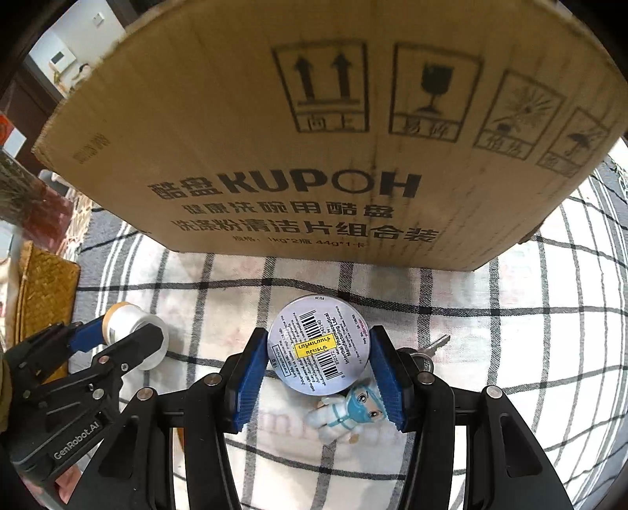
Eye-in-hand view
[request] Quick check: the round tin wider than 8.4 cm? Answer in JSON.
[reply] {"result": false}
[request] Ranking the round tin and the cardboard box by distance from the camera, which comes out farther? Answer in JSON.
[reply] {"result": "round tin"}
